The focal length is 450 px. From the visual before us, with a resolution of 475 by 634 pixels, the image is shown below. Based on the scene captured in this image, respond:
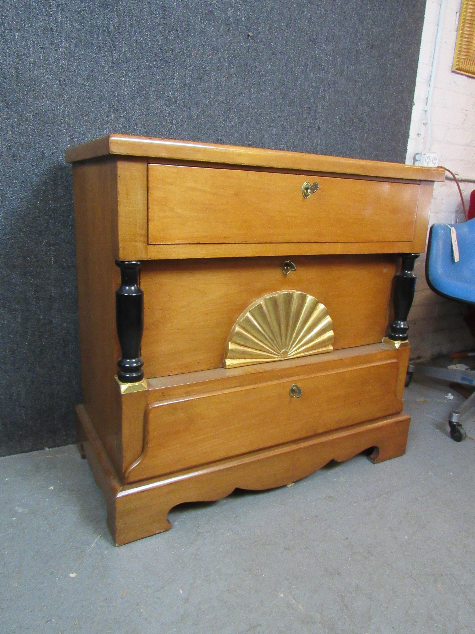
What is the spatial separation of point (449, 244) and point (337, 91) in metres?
0.79

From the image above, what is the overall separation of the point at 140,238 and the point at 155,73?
0.72 meters

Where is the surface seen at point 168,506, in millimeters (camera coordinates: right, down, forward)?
(-167, 457, 1093)

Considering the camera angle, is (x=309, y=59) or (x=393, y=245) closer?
(x=393, y=245)

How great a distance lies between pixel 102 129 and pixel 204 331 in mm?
699

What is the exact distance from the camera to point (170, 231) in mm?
956

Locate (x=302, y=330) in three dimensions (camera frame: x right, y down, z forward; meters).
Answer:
(0.18, 0.04, 1.26)

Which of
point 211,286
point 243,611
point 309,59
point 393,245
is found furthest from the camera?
point 309,59

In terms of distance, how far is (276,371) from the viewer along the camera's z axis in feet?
3.95

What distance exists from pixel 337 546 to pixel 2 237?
3.94 feet

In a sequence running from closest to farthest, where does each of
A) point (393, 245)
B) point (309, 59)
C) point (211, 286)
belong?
point (211, 286) → point (393, 245) → point (309, 59)

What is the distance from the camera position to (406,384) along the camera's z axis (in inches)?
82.4

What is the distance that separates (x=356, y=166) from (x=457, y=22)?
4.77ft

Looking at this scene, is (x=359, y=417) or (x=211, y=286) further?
(x=359, y=417)

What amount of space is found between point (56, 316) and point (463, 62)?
2113 millimetres

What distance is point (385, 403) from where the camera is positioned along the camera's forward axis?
4.73 ft

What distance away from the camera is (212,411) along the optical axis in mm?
1111

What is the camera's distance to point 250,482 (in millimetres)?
1211

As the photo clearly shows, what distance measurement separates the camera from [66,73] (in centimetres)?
125

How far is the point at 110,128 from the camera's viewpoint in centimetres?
134

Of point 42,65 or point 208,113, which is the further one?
point 208,113

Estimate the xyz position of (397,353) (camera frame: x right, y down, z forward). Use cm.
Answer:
(50, 11, 143)

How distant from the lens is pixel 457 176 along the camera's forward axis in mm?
2268
